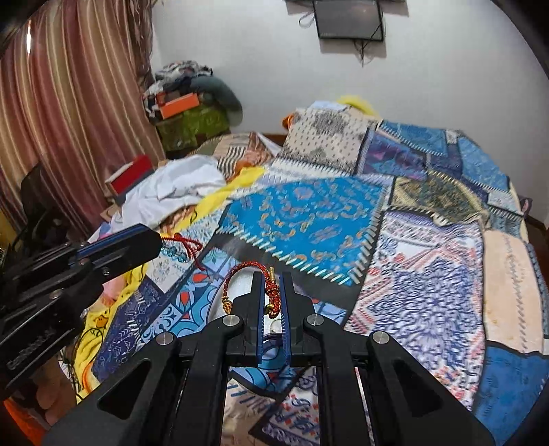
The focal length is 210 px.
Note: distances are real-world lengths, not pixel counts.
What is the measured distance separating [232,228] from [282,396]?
0.224m

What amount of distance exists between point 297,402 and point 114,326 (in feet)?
0.977

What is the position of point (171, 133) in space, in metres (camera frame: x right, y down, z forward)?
(-0.757, -0.733, 1.427)

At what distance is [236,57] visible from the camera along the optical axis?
1213 mm

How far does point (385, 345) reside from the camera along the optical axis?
0.060 m

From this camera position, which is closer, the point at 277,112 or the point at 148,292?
the point at 148,292

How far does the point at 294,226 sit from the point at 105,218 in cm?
115.2

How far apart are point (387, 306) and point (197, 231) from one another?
28.8 cm

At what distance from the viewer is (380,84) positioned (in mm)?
956

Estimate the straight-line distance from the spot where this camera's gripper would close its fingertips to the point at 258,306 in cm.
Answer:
4.1

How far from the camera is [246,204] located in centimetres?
32.5

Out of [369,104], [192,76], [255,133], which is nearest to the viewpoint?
[255,133]

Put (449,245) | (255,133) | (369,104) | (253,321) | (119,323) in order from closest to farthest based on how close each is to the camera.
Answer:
(253,321), (449,245), (119,323), (255,133), (369,104)

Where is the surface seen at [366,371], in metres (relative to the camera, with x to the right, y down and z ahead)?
(0.037, 0.054, 0.059)

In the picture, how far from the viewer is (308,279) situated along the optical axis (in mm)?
242

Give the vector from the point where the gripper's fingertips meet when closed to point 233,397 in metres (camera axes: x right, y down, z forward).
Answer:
(-0.031, 0.112, 0.011)

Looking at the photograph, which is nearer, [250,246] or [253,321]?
[253,321]

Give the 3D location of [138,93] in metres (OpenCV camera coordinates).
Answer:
(-1.077, -1.117, 1.267)

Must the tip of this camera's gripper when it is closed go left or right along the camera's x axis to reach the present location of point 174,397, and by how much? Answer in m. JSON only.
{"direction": "left", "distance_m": 0.033}

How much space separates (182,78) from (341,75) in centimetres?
110.8

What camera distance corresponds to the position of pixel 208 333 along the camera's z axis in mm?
70

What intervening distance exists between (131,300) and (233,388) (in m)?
0.257

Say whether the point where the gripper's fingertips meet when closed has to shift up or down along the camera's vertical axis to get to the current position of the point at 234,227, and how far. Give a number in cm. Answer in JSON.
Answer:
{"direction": "up", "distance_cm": 3.5}

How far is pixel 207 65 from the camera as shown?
1345 mm

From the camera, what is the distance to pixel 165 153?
1619 millimetres

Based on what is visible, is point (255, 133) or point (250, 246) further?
point (255, 133)

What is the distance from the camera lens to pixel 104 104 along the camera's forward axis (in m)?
1.109
